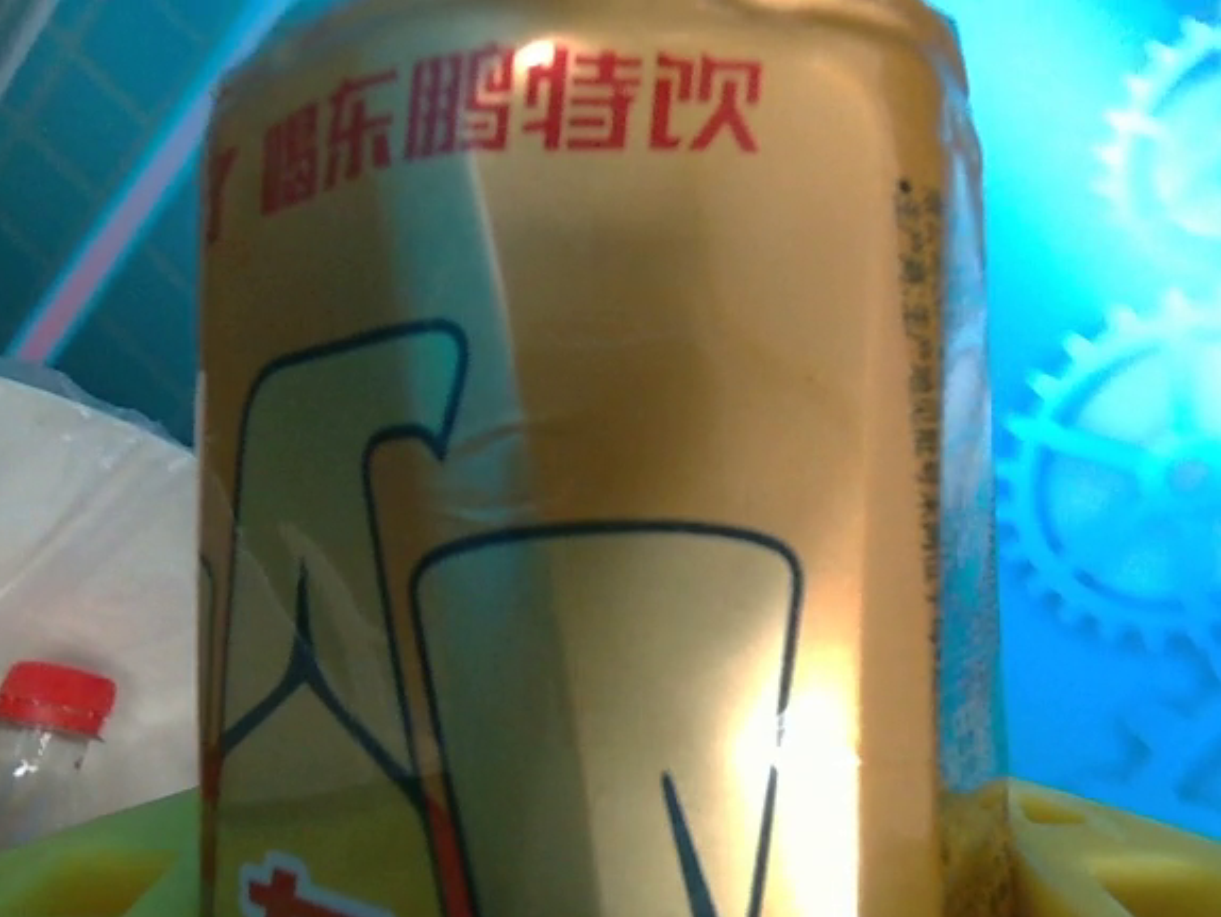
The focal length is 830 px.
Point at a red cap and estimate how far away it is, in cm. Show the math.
Pixel: (41, 694)
Endpoints: (48, 729), (61, 666)
Size in the image = √((61 - 48)² + (729 - 666)²) = 64 px
True size ≈ 1.9 cm
Distance = focal length × true size / size in the image = 830 × 1.9 / 64 = 24.6 cm
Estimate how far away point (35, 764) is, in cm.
25.3
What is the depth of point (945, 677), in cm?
6.1
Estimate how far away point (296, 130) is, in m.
0.062
